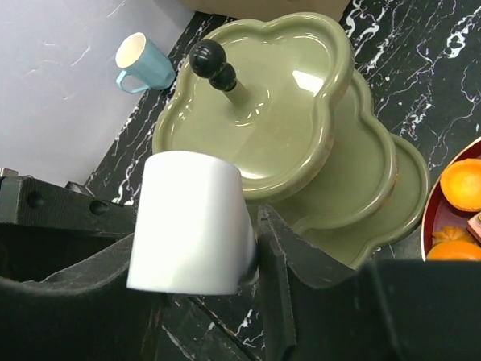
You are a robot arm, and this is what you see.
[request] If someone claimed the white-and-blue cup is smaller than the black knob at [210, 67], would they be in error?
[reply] yes
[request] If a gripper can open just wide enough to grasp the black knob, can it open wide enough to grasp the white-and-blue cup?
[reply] no
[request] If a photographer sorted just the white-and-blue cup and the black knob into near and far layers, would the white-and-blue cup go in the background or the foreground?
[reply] the background
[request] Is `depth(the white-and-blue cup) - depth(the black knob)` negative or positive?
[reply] positive
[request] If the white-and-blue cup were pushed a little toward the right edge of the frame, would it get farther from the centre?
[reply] no
